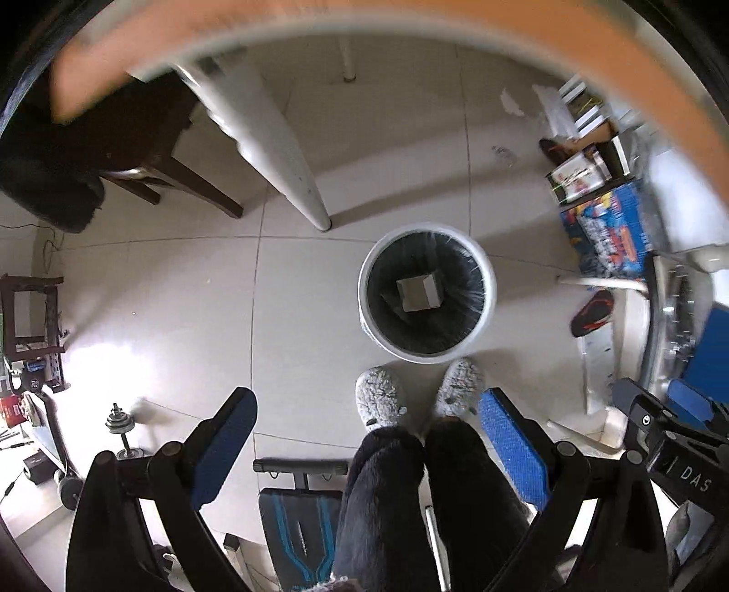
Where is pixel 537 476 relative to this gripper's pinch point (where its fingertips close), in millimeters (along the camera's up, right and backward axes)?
(-19, 56, 64)

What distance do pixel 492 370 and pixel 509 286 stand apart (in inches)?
9.86

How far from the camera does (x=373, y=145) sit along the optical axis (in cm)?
72.8

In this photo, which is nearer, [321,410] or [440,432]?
[440,432]

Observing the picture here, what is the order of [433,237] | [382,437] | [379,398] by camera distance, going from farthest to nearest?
[379,398]
[382,437]
[433,237]

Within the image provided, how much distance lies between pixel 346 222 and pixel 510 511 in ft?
2.479

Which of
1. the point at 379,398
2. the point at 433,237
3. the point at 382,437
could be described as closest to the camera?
the point at 433,237

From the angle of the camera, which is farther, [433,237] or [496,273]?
[496,273]

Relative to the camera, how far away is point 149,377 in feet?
2.502

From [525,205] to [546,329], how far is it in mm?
390

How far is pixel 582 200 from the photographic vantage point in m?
0.593

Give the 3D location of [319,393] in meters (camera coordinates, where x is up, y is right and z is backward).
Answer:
(-0.234, -0.132, -0.753)

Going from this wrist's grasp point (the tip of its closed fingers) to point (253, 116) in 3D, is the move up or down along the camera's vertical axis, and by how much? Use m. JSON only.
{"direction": "up", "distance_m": 0.227}

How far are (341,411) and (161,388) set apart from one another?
2.139 feet

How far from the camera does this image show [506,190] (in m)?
0.725

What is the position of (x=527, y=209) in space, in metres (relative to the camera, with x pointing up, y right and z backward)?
(0.316, 0.503, -0.726)

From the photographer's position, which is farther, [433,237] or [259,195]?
[259,195]

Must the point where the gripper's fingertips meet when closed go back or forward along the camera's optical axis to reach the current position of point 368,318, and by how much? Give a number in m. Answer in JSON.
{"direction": "forward", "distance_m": 0.345}

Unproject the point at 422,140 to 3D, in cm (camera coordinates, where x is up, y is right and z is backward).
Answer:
(51.7, 17.0, -72.5)

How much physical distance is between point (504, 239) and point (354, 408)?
65.6 centimetres

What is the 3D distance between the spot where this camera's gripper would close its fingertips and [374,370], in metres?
0.599

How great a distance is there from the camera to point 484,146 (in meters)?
0.721

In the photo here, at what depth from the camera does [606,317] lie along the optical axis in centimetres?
70.1

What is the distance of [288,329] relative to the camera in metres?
0.750

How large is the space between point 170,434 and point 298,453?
20.38 inches

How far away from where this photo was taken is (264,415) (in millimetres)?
758

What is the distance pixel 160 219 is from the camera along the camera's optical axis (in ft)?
2.444
